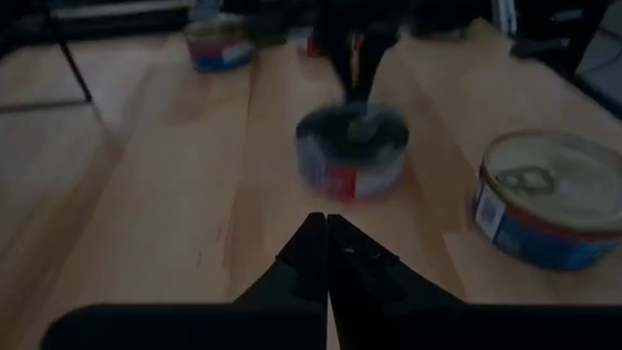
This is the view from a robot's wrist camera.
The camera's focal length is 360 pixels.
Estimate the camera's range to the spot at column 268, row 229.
24.8 cm

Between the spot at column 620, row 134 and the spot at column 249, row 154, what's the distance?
31.6 cm

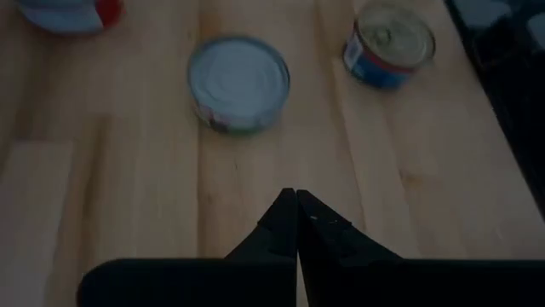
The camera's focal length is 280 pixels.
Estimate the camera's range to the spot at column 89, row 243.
18.6 cm

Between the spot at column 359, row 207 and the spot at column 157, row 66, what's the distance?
22.1 cm

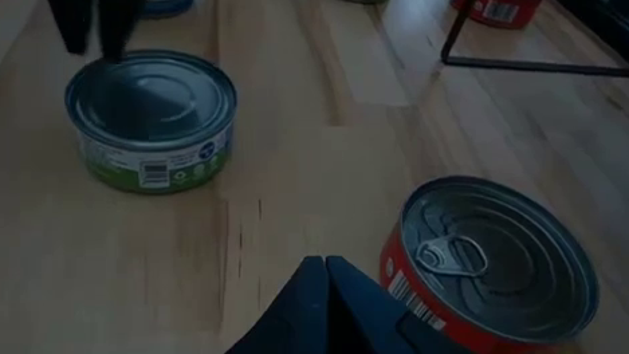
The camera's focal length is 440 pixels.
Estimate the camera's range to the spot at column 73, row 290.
17.2 cm

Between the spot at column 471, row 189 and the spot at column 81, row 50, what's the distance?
21.1 cm

